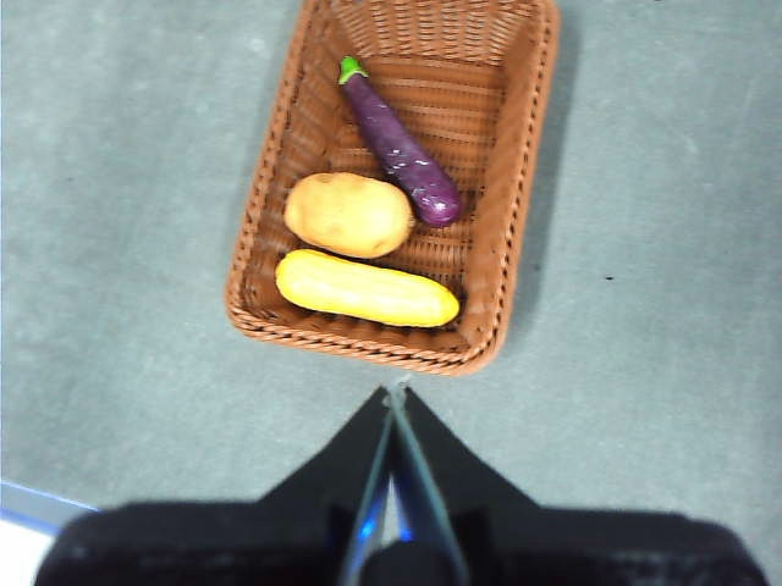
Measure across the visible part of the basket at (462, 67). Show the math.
Real size ~ 19.0 cm
Edges: (263, 147), (529, 193)
Apparent size = sqrt((529 - 263)**2 + (193 - 147)**2) = 270 px
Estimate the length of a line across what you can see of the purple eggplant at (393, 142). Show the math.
Real size ~ 2.9 cm
Edges: (376, 156), (408, 132)
Apparent size = sqrt((408 - 376)**2 + (156 - 132)**2) = 40 px
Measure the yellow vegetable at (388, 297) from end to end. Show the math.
Real size ~ 12.9 cm
Edges: (277, 271), (456, 314)
Apparent size = sqrt((456 - 277)**2 + (314 - 271)**2) = 184 px
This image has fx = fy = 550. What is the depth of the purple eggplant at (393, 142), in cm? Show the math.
Distance = focal length * real size / apparent size = 550 * 2.9 / 40 = 39.9 cm
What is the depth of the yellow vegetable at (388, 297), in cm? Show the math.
Distance = focal length * real size / apparent size = 550 * 12.9 / 184 = 38.6 cm
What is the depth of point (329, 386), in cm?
41.9
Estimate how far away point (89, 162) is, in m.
0.488
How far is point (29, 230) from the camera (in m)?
0.479
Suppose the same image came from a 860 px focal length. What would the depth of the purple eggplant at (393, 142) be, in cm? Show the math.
Distance = focal length * real size / apparent size = 860 * 2.9 / 40 = 62.4 cm
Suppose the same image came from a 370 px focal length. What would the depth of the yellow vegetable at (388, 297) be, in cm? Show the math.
Distance = focal length * real size / apparent size = 370 * 12.9 / 184 = 25.9 cm
